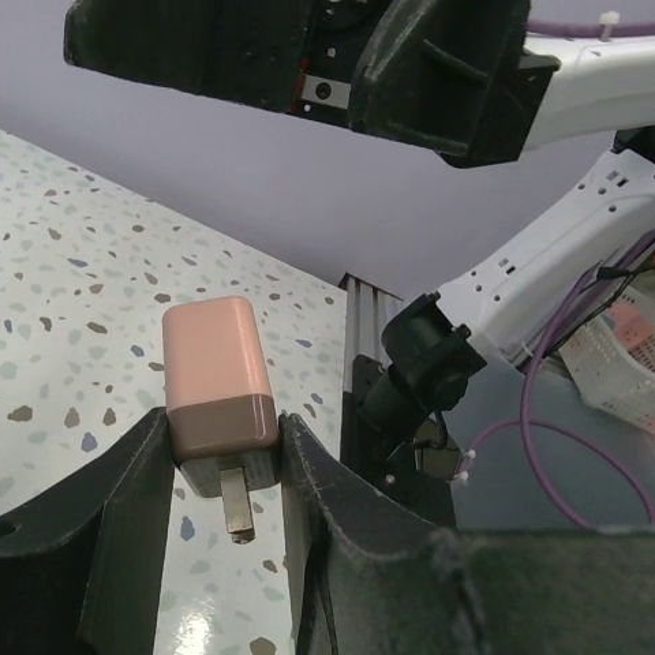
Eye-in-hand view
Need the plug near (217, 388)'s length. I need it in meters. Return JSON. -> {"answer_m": 0.063}
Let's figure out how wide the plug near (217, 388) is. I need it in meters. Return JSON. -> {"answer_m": 0.025}
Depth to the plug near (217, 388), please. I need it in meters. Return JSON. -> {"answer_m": 0.131}
